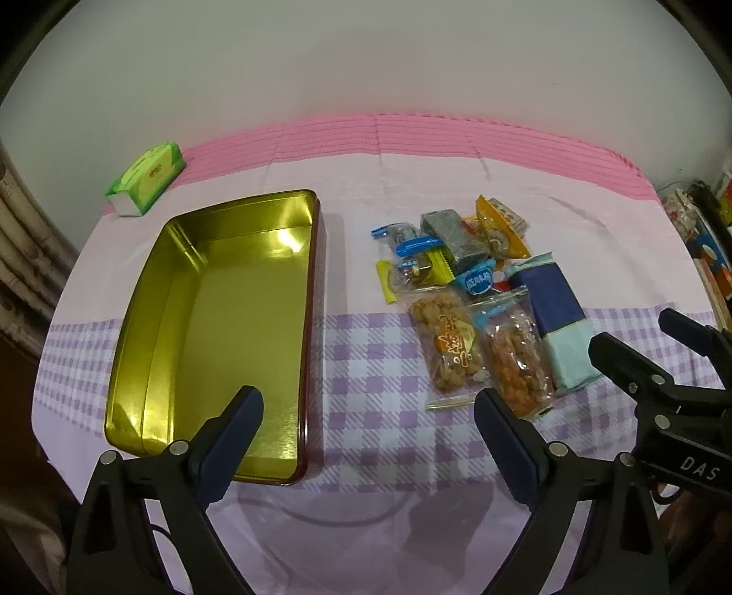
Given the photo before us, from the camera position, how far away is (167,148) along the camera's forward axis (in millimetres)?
328

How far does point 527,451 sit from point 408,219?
250 millimetres

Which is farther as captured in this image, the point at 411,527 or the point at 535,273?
the point at 535,273

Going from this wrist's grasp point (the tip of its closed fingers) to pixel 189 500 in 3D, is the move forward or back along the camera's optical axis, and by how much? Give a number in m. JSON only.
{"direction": "back", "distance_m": 0.085}

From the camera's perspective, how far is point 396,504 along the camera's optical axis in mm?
155

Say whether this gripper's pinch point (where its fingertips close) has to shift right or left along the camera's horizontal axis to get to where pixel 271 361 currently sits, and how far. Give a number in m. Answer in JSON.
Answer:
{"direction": "left", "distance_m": 0.074}

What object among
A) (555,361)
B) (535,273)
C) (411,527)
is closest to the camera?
(411,527)

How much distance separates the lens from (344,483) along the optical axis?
0.164 m

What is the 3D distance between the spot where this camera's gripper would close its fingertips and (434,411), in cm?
8.1

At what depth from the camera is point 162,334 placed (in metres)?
0.220

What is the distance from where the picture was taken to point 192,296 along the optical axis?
0.796 ft

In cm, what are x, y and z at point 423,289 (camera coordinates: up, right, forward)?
(1.6, 4.5, 22.2)

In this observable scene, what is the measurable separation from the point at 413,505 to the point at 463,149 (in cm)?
42.8

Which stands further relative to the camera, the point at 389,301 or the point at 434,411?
the point at 389,301

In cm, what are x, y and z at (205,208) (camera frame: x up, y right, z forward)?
(10.3, -16.3, 23.7)

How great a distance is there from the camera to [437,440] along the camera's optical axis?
0.175 m

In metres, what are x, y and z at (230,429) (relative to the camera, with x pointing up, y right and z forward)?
(-0.037, -0.043, 0.075)

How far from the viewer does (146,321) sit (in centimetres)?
20.6

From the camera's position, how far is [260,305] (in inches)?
9.23

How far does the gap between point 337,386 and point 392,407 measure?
42 mm

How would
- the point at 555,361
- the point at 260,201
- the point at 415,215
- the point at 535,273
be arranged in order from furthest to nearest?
the point at 415,215, the point at 260,201, the point at 535,273, the point at 555,361

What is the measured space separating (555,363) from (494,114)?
1.496 ft

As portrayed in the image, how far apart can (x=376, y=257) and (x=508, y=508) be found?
9.30 inches

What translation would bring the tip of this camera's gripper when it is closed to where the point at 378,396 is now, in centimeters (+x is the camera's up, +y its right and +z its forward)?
(-2.6, 0.8, 6.3)

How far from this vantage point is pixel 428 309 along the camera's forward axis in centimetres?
20.8

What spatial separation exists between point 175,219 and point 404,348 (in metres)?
0.264
